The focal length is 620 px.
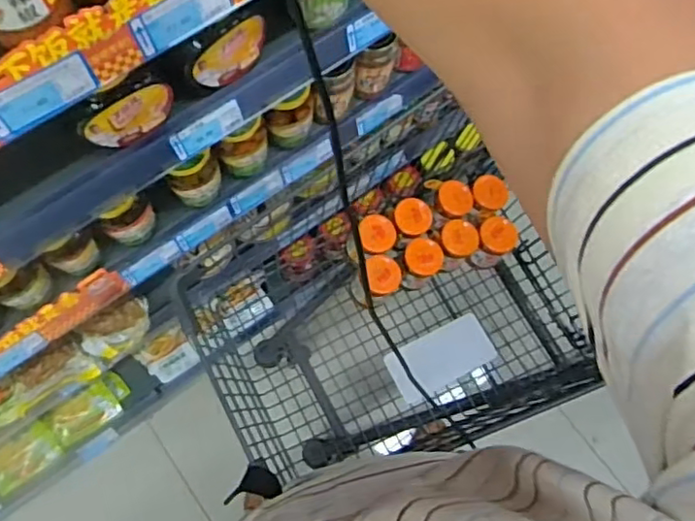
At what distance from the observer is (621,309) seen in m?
0.191

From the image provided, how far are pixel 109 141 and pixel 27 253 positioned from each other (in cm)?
19.1

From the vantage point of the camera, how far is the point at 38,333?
2.585ft

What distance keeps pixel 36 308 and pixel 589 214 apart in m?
0.750

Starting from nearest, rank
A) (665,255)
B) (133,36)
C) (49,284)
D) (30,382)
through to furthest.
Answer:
(665,255), (133,36), (49,284), (30,382)

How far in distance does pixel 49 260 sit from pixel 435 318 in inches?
24.89

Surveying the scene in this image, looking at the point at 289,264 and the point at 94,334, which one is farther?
the point at 289,264

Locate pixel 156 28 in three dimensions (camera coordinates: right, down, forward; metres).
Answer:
(-0.150, -0.182, 0.479)

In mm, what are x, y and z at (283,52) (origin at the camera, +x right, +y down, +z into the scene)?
(-69, -224, 663)

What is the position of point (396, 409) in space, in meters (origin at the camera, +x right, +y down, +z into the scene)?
(0.079, 0.244, 1.012)

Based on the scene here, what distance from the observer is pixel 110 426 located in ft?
4.078

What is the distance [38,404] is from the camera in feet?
3.174

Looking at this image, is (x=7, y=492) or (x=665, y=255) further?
(x=7, y=492)

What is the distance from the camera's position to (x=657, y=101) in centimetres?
18.5

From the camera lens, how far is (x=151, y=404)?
128.1 centimetres

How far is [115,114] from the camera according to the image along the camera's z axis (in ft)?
1.822

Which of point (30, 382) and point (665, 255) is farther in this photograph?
point (30, 382)

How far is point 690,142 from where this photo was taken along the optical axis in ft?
0.591

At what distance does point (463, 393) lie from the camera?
40.40 inches

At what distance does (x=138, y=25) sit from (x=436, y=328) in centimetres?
73.7

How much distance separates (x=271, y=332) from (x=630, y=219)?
0.902m

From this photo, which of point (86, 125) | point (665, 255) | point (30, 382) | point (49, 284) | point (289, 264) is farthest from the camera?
point (289, 264)

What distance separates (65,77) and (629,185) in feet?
1.370
